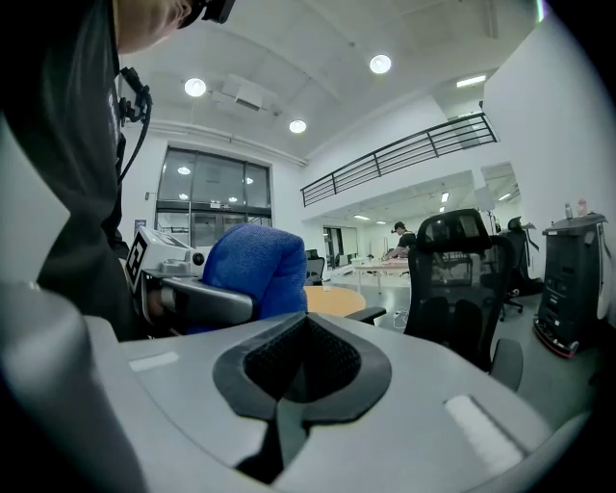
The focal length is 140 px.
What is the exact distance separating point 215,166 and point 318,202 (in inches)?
146.20

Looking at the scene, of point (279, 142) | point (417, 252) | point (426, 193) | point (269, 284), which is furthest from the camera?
point (279, 142)

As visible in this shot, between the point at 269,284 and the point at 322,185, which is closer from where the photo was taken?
the point at 269,284

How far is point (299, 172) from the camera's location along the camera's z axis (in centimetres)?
575.7

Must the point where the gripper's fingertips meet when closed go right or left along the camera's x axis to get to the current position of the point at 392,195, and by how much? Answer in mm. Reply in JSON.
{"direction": "right", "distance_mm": 2264}

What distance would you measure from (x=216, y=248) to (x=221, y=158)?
5.537 m

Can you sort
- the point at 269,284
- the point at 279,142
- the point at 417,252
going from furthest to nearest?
1. the point at 279,142
2. the point at 417,252
3. the point at 269,284

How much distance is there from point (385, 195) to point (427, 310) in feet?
11.961

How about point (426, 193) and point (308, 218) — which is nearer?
point (426, 193)

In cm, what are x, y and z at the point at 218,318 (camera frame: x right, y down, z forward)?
(-7.7, 6.8, 10.5)

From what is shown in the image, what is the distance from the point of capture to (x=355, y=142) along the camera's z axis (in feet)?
13.031

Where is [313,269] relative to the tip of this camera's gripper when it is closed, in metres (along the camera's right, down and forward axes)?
(0.088, 0.438, 2.296)

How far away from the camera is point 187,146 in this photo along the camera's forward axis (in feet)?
10.382

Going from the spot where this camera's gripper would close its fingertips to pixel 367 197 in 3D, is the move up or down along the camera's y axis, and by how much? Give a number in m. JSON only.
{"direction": "up", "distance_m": 1.209}

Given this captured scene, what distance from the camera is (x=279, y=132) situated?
4.150m

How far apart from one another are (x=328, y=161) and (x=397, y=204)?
276.7cm

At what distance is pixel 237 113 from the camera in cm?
307.2

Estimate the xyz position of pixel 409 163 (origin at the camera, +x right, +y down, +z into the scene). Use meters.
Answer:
(2.491, -1.890, 2.913)

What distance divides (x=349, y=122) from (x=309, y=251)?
440.4 centimetres

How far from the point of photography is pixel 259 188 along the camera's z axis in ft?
16.137

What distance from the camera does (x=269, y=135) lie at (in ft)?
13.729

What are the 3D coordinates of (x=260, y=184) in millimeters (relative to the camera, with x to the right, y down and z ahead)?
(-1754, -2025, 4971)

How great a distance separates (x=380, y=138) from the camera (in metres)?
3.374

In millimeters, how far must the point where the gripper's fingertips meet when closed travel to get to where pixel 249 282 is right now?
49

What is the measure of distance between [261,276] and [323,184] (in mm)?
5239

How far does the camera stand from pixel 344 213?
5145 millimetres

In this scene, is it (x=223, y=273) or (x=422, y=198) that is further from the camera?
(x=422, y=198)
